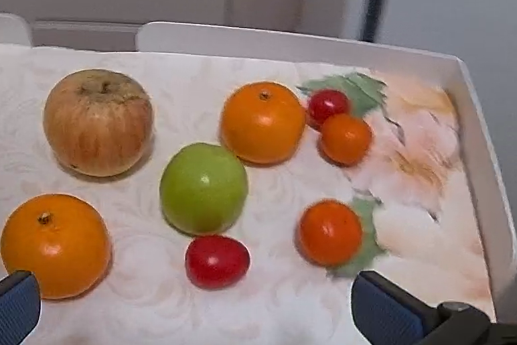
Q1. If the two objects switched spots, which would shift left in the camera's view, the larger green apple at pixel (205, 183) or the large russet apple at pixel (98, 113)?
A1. the larger green apple

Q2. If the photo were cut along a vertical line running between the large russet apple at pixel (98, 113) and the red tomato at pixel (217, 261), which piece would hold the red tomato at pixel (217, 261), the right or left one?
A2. right

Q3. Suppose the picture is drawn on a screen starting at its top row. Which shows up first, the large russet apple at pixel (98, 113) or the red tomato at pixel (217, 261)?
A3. the large russet apple

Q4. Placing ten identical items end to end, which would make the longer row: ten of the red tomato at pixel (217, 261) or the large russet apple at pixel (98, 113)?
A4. the large russet apple

